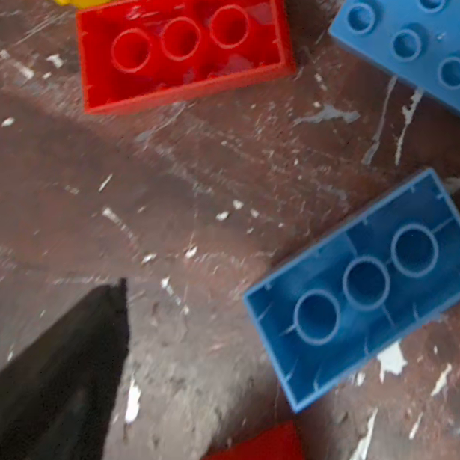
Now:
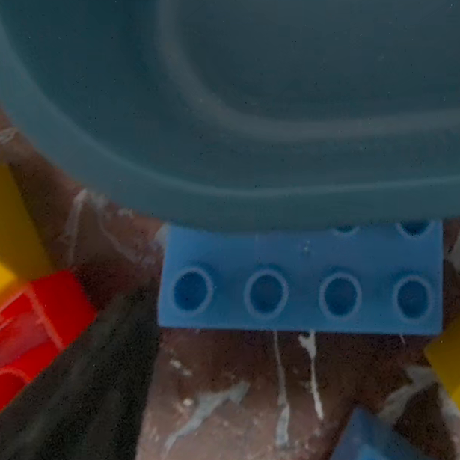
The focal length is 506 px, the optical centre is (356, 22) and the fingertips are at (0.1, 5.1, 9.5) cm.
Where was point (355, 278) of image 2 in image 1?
out of view
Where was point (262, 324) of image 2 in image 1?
[394, 65]
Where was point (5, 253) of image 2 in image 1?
out of view
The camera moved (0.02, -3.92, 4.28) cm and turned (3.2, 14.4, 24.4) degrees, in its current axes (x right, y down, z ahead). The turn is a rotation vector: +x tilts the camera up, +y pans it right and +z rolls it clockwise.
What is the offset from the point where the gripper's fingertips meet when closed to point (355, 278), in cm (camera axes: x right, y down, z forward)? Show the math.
In image 1: out of view, so can't triangulate
Depth ≈ 11.4 cm
Right of the camera ≈ 0.0 cm
Down from the camera ≈ 5.4 cm
Offset = (right, down, depth) − fingertips = (0.0, 5.4, 11.4) − (0.1, 5.1, 9.5) = (-0.1, 0.3, 1.9) cm
Between the fingers? no
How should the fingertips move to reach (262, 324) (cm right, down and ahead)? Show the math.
In image 1: (394, 65)
Lens distortion: small
Without the rotation = (394, 65) rotated by (-3.2, -14.4, -24.4) degrees = (290, 101)
Disparity in y = 101 − 324 = -223 px
Pixels from centre = 101 − 22 = 79 px
Depth = (focal length × move down − pixels from centre × move ahead) / disparity = (506 × (-3.92) − 79 × 4.28) / (-223) = (-1983.52 − 338.12) / (-223) = -2321.64 / (-223) = 10.4 cm
Right of the camera ≈ -1.9 cm
Down from the camera ≈ 5.8 cm
Offset = (right, down, depth) − fingertips = (-1.9, 5.8, 10.4) − (0.1, 5.1, 9.5) = (-2.0, 0.7, 0.9) cm
Between the fingers? maybe
